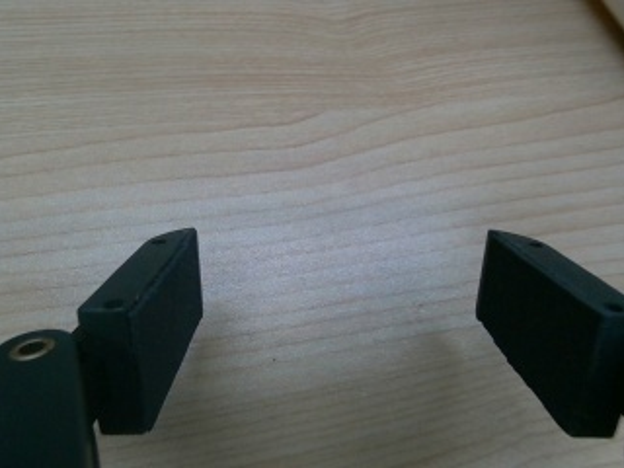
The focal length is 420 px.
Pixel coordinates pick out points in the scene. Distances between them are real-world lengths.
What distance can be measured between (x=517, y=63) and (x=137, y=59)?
0.148 m

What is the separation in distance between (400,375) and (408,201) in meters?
0.054

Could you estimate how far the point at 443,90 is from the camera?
6.30 inches

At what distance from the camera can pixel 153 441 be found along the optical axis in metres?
0.101

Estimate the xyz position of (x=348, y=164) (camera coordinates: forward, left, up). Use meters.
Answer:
(0.141, -0.012, 0.023)

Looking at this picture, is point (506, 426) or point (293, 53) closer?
point (506, 426)

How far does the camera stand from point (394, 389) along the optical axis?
111 mm

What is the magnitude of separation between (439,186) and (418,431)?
0.075 meters

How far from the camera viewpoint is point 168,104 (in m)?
0.148

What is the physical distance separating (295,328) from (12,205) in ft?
0.307

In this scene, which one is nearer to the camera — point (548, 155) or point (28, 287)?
point (28, 287)

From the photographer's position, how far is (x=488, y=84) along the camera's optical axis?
0.163m

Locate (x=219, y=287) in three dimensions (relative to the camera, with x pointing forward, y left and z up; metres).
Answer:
(0.119, 0.026, -0.015)

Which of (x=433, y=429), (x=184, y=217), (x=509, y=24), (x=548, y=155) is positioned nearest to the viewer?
(x=433, y=429)

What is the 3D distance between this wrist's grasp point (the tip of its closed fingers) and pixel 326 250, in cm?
1.4

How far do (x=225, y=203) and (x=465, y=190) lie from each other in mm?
78

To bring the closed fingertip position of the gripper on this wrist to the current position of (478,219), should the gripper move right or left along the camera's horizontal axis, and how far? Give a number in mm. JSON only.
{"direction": "right", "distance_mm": 46}

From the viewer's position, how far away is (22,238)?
0.397ft

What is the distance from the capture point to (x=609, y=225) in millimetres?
138

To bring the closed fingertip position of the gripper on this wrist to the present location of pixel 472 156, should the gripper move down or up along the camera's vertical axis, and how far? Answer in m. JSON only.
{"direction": "up", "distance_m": 0.034}

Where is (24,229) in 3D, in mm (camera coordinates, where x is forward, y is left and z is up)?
(122, 85, 1)

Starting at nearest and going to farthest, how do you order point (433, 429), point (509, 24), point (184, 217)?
1. point (433, 429)
2. point (184, 217)
3. point (509, 24)

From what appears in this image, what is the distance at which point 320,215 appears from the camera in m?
0.132

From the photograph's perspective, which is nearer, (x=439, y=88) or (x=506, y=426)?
(x=506, y=426)

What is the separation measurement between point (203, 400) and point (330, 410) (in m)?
0.032

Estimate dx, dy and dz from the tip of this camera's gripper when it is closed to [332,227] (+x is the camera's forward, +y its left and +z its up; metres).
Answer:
(0.017, 0.000, 0.010)

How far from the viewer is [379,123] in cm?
15.0
